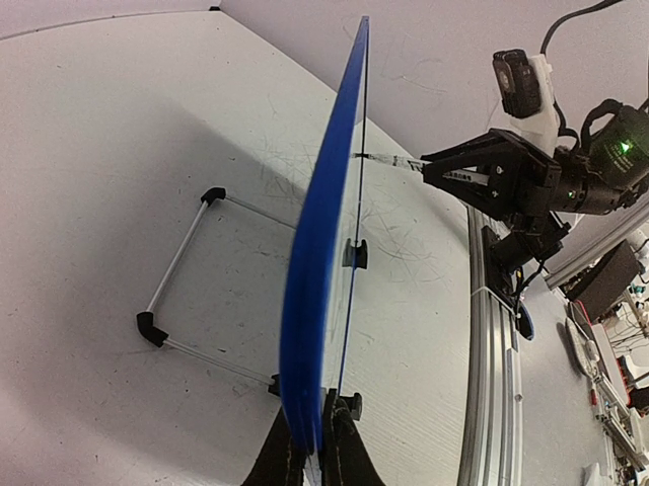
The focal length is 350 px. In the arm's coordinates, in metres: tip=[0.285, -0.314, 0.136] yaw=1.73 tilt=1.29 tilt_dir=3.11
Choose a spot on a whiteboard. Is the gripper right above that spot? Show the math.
Whiteboard: at (325, 223)
Spot straight below the gripper: (201, 454)
Offset right in the picture ≈ -0.034 m, ignoring height (the point only appears right of the landing spot because of the viewpoint)
Offset up in the picture ≈ 0.009 m
Picture right, in the arm's axes = (cos(yaw), sin(yaw)) = (cos(1.73), sin(1.73)) = (-0.159, 0.987)
Picture up, in the arm's axes = (-sin(yaw), cos(yaw)) = (-0.987, -0.159)
Move = offset right × picture right + offset up × picture up = -0.034 × (-0.159, 0.987) + 0.009 × (-0.987, -0.159) = (-0.003, -0.035) m
Target = tip + move = (0.285, -0.314) + (-0.003, -0.035) = (0.282, -0.349) m
Distance to move = √((-0.003)² + (-0.035)²) = 0.035 m
Lined up (within 0.02 m)? 0.035 ≥ 0.02, so no
